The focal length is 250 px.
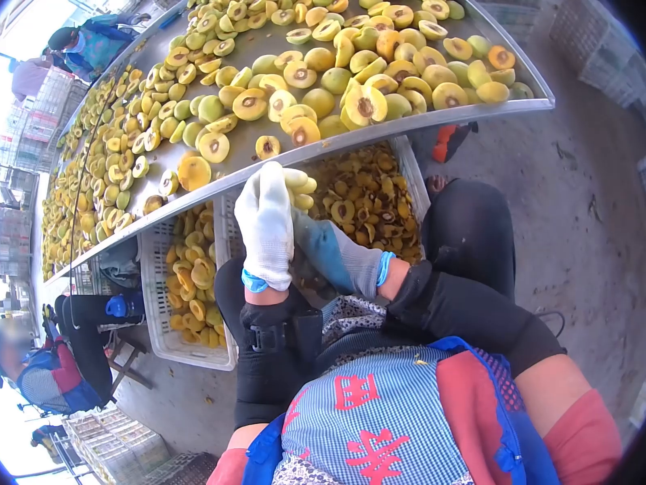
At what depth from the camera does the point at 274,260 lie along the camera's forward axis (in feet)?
0.88

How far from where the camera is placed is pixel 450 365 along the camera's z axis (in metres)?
0.19

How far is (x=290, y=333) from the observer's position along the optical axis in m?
0.29

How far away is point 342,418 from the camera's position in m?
0.17

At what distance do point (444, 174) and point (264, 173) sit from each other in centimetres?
63.9

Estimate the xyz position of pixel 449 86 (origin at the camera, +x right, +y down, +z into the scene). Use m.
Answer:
(0.194, -0.232, 0.285)

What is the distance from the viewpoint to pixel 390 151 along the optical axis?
646 mm

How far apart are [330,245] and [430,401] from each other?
18.9 cm

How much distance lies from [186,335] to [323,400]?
748mm

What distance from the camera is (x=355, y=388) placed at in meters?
0.20

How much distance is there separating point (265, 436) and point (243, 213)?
9.61 inches

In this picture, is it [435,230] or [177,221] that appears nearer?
[435,230]

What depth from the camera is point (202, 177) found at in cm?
41.2

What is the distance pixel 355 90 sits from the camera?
304 mm

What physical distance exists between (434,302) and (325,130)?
28.8cm

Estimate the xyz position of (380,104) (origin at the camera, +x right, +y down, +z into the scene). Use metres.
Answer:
(0.081, -0.188, 0.298)

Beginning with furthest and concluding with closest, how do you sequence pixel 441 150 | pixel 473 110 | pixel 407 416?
1. pixel 441 150
2. pixel 473 110
3. pixel 407 416

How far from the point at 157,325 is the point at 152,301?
0.265 feet

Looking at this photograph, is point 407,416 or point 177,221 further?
point 177,221

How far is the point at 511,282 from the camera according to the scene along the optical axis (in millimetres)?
254

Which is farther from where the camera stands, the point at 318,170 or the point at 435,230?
the point at 318,170

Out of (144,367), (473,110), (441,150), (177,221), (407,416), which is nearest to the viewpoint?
(407,416)

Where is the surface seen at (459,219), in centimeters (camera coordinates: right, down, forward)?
(16.6, -2.7, 26.9)
